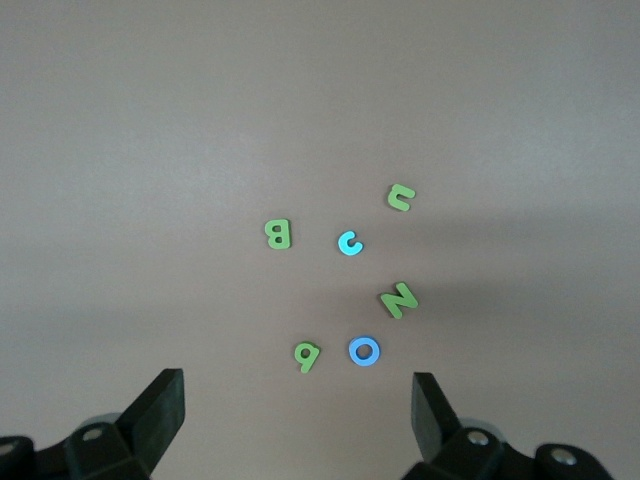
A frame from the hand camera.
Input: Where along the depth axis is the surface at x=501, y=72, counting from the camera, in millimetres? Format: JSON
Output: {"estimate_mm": 394}
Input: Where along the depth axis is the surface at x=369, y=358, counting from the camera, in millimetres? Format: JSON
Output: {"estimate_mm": 425}
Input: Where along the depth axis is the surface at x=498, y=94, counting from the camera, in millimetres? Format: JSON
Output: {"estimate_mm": 396}
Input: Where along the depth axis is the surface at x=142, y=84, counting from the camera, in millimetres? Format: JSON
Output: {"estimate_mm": 399}
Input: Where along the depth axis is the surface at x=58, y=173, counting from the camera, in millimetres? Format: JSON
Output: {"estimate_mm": 411}
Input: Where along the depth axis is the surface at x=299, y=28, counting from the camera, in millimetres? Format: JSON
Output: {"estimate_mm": 391}
